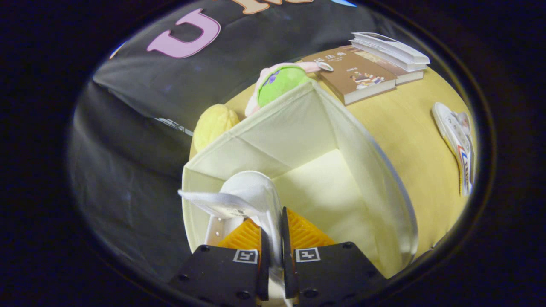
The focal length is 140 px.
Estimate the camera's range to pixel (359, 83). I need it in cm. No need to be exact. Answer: 22 cm.
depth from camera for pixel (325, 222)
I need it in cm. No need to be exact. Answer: 20 cm.
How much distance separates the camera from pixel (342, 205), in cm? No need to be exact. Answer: 20 cm.
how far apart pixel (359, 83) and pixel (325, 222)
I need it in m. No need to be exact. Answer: 0.32 m.
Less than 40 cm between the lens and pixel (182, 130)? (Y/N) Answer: N.
